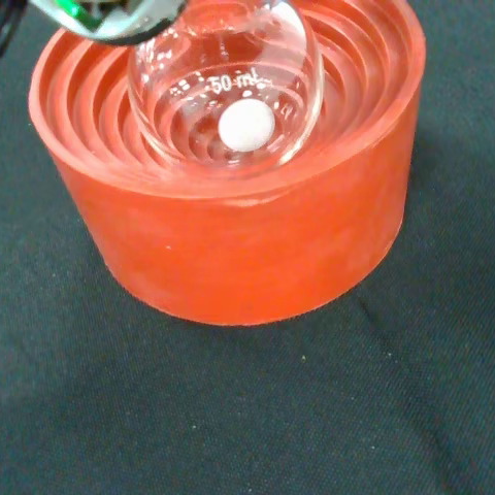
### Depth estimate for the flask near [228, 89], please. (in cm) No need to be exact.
14 centimetres

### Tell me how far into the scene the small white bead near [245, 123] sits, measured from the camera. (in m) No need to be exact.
0.14 metres

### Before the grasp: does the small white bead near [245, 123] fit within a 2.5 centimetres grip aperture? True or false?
true

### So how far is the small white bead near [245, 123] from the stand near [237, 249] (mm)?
28 millimetres

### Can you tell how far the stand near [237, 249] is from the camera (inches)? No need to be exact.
5 inches

